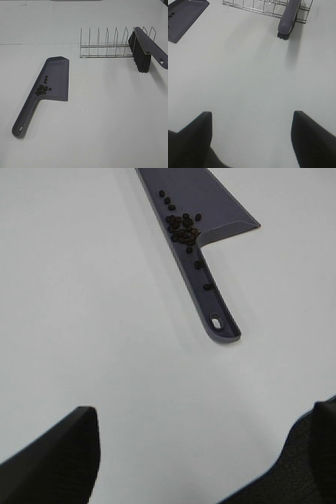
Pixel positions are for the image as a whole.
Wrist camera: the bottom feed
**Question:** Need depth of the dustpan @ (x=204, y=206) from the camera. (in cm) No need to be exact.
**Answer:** Somewhere near 46cm.

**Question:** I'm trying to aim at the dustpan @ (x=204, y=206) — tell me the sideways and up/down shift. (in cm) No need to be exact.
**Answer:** It needs 1cm right and 6cm up.

